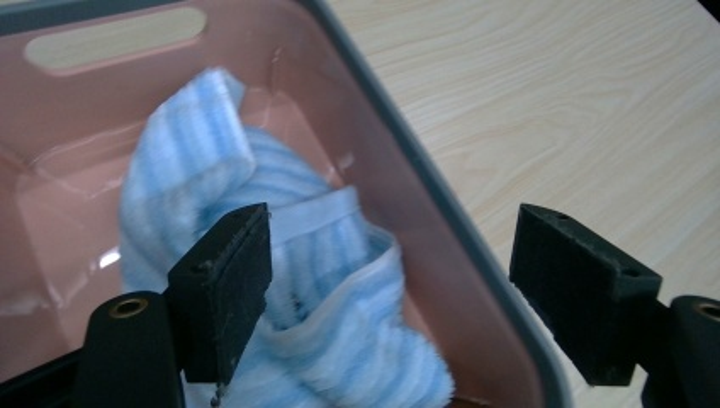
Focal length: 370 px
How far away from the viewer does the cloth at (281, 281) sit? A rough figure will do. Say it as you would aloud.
One hundred fifty-six millimetres
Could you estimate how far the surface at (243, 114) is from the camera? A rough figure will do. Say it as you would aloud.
Two hundred fifty-seven millimetres
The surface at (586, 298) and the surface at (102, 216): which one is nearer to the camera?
The surface at (586, 298)
